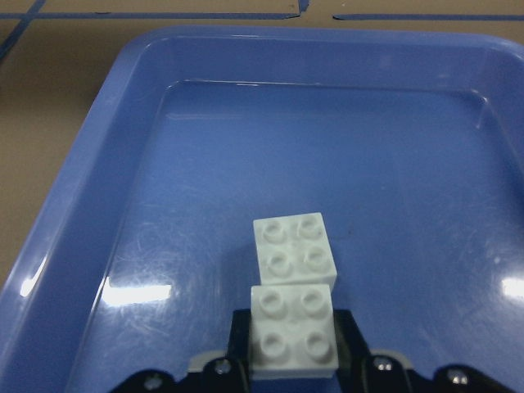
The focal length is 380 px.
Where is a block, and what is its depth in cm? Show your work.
Position in the image: (293, 344)
Edges: (291, 284), (294, 377)
Size in pixels = √((294 − 291)² + (377 − 284)²) = 93 px
Physical size ≈ 3.3 cm
Distance = focal length × physical size ÷ size in pixels = 380 × 3.3 ÷ 93 = 13.5 cm
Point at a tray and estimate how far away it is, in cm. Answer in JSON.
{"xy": [217, 128], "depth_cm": 23.9}
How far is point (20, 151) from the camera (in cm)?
23.0
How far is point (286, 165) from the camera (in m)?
0.22
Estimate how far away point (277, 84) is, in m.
0.27
